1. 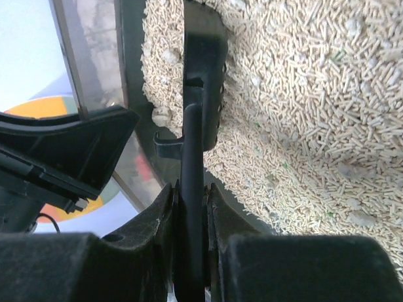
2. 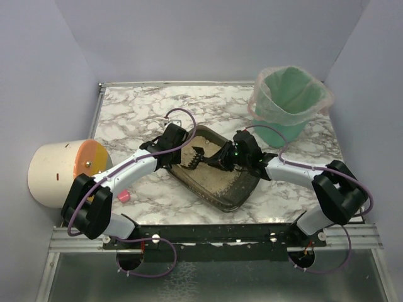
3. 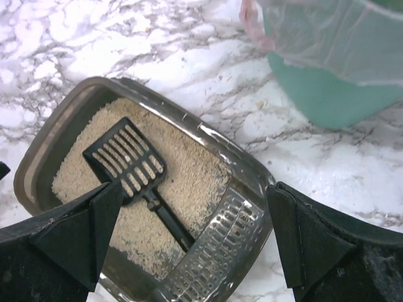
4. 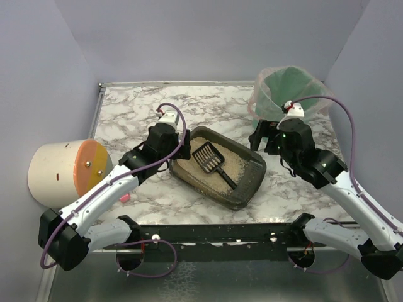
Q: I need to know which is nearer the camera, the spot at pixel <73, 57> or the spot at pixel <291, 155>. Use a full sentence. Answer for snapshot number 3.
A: Between the spot at pixel <73, 57> and the spot at pixel <291, 155>, the one that comes first in depth is the spot at pixel <291, 155>.
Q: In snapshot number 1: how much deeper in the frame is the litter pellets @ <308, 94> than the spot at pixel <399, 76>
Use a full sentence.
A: With the spot at pixel <399, 76> set to zero depth, the litter pellets @ <308, 94> sits at 0.036 metres.
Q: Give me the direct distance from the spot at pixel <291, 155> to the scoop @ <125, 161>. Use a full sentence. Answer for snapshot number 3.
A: Between the spot at pixel <291, 155> and the scoop @ <125, 161>, the distance is 0.259 metres.
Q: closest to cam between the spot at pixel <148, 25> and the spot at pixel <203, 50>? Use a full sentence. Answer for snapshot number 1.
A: In the comparison between the spot at pixel <148, 25> and the spot at pixel <203, 50>, the closer to the camera is the spot at pixel <203, 50>.
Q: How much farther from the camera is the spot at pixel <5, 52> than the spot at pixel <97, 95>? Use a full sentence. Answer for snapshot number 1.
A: The range offset of the spot at pixel <5, 52> beyond the spot at pixel <97, 95> is 0.310 metres.
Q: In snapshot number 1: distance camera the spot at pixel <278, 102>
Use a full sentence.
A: Looking through the camera, the spot at pixel <278, 102> is about 0.164 metres away.
